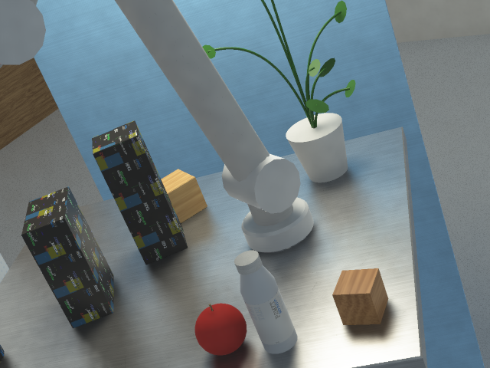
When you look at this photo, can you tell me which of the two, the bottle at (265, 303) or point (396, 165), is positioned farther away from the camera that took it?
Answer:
Point (396, 165)
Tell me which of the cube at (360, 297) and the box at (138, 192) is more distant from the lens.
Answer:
The box
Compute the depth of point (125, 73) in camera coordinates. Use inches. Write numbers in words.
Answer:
Sixty-seven inches
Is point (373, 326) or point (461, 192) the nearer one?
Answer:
Point (373, 326)
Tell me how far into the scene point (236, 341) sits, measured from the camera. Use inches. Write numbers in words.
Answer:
Thirty-nine inches
